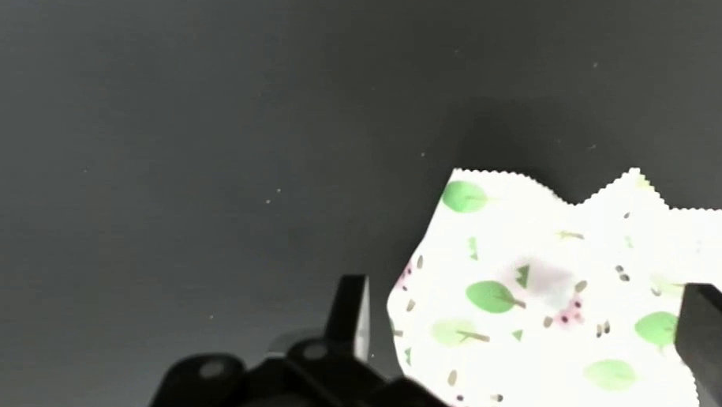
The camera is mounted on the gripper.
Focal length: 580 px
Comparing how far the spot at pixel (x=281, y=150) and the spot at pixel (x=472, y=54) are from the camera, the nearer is the spot at pixel (x=472, y=54).
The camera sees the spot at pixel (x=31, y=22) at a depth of 0.217 m.
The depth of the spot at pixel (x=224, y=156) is 0.232 m.
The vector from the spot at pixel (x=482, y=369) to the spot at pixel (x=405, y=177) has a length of 0.082 m.
